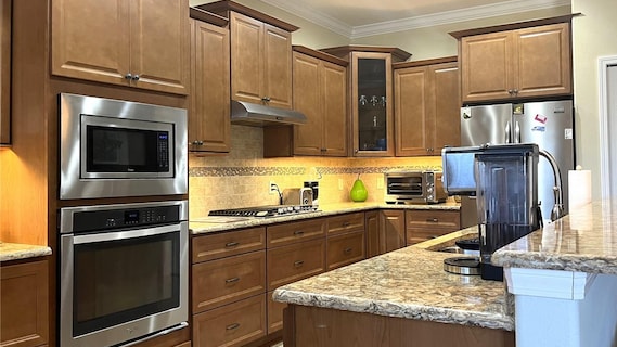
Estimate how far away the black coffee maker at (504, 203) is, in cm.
157.5
